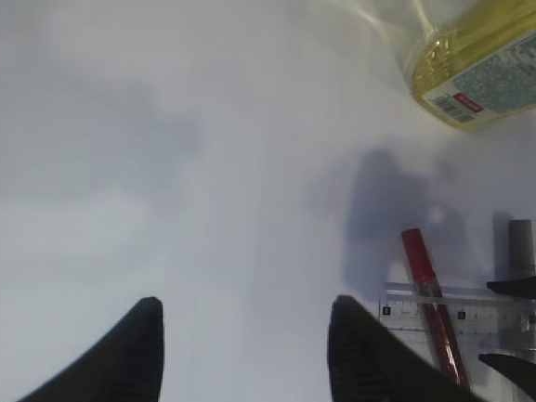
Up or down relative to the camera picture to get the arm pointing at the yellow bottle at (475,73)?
up
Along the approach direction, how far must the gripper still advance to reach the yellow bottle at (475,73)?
15.7 centimeters
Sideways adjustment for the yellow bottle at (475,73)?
12.4 centimeters right
